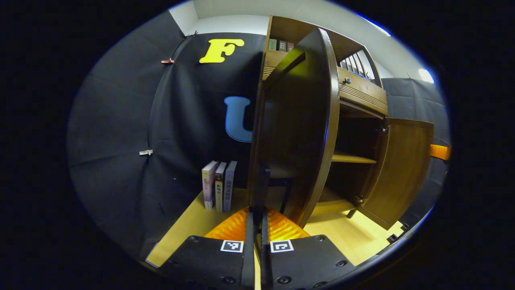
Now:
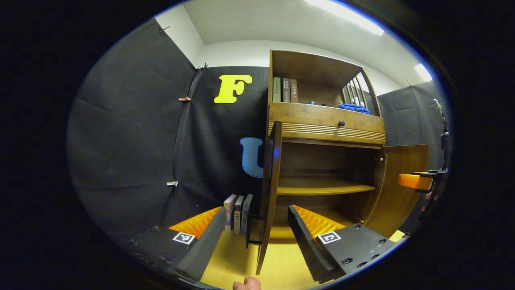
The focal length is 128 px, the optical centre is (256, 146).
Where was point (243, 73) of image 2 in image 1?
[235, 37]
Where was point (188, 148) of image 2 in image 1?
[165, 111]
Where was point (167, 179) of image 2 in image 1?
[140, 148]
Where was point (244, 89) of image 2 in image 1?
[234, 51]
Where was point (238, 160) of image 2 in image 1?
[221, 122]
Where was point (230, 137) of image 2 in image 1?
[214, 97]
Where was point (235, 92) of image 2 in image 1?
[223, 53]
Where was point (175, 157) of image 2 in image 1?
[151, 122]
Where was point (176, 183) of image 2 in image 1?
[150, 152]
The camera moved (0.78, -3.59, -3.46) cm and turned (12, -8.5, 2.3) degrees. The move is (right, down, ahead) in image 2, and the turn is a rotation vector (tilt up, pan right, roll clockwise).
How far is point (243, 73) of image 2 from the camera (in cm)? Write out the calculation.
Same point in image 1: (235, 37)
Lens distortion: too large to triangulate
Depth ≈ 35.4 cm
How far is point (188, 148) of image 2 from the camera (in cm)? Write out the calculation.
Same point in image 1: (165, 111)
Lens distortion: too large to triangulate
Depth ≈ 30.8 cm
